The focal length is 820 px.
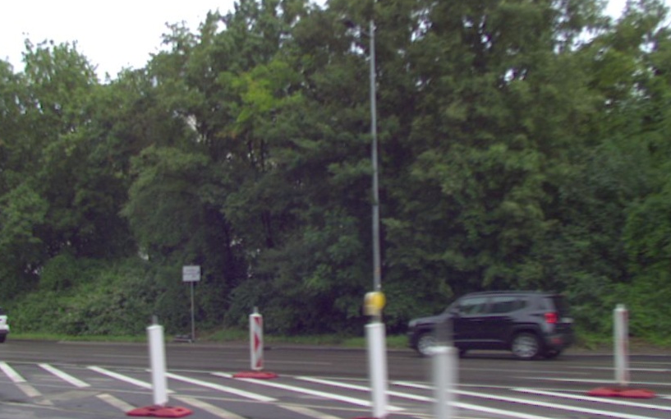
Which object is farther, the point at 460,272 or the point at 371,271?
the point at 371,271

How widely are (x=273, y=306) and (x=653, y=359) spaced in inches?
570

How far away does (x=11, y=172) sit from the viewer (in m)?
48.3

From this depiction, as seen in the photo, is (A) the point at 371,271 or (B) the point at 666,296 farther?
(A) the point at 371,271

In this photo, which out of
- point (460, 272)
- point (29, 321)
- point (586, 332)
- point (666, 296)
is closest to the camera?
point (586, 332)

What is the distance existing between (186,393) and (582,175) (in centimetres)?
1676

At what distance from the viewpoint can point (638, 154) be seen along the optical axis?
26603mm

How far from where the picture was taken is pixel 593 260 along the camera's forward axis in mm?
25145

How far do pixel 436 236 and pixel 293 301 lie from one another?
6.58m

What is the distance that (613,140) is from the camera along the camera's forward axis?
1180 inches

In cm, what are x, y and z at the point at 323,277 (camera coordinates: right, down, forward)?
(-45, 219, 2745)

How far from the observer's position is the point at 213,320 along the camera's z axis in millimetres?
33930

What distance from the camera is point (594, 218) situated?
25701 mm

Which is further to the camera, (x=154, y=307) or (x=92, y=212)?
(x=92, y=212)

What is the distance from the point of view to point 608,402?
11.8 metres

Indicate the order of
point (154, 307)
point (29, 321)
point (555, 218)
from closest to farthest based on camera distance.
point (555, 218) → point (154, 307) → point (29, 321)

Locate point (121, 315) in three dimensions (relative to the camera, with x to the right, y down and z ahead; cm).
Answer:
(-963, 458, 3583)

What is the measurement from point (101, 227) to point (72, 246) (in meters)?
1.98

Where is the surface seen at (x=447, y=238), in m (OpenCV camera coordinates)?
(3.47, 0.96, 26.98)

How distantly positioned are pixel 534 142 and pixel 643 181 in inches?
129

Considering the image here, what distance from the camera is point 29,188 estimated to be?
43.6 metres

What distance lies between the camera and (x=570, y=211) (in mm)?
25747

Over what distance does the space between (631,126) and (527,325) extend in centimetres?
1187
